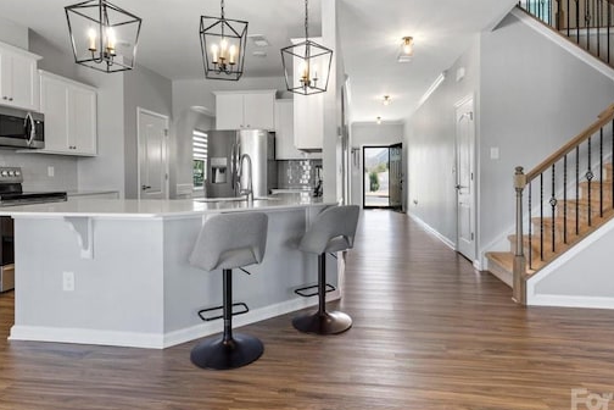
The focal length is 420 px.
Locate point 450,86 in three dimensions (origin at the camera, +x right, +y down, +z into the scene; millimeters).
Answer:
(2150, -1785, 6308)

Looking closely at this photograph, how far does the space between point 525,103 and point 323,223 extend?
3.10 m

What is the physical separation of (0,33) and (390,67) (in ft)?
15.8

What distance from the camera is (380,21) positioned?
4373mm

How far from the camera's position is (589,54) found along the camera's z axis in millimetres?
4490

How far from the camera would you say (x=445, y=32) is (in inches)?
186

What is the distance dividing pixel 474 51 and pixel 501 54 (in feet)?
1.17

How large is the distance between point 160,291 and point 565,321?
299 cm

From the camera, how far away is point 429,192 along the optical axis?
27.8 feet

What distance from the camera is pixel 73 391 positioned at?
2.22m

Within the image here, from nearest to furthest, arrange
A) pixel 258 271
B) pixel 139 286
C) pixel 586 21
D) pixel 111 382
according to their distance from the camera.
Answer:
pixel 111 382 → pixel 139 286 → pixel 258 271 → pixel 586 21

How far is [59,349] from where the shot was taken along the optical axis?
2.75 m

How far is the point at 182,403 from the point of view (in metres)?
2.10

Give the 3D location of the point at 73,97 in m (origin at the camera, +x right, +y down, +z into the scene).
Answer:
(-2.89, -1.34, 5.21)

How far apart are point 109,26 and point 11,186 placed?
3026mm

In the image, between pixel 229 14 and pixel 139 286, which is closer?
pixel 139 286

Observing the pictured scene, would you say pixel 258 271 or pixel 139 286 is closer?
pixel 139 286

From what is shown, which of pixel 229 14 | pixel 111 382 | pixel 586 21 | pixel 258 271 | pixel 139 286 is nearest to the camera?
pixel 111 382

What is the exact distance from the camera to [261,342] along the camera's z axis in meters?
2.84

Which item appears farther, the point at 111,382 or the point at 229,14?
the point at 229,14

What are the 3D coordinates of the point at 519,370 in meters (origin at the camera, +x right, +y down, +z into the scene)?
(1.22, 0.94, 2.43)

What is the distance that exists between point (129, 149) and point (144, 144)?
1.29ft

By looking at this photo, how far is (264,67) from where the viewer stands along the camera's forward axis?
6146 millimetres
